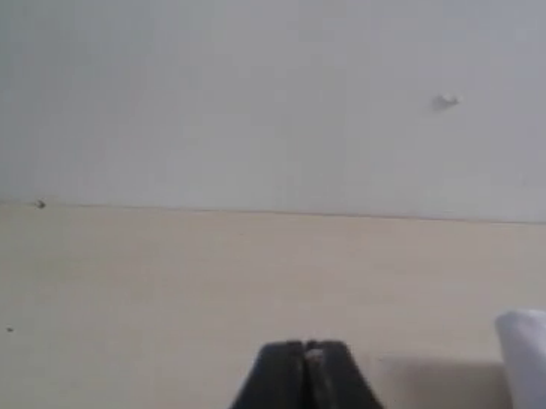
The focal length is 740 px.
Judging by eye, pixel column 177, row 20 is 24.9 inches from the camera.
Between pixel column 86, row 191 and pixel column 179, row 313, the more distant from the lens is pixel column 86, row 191.
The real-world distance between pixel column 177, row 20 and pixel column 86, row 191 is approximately 7.9 inches.
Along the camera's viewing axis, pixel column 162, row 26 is 25.0 inches out.
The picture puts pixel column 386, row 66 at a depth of 25.8 inches.
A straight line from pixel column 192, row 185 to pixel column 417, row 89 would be 9.2 inches long.
